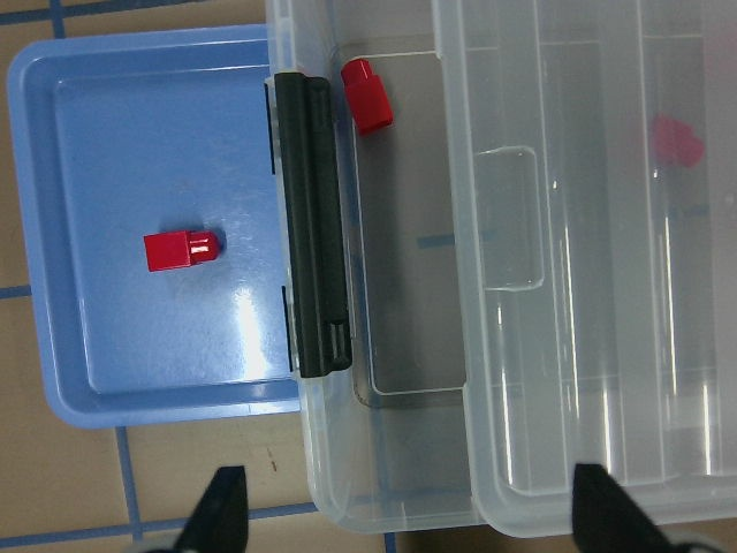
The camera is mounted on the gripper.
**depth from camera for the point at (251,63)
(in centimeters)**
47

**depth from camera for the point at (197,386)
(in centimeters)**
49

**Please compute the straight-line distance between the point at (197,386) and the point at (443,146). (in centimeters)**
32

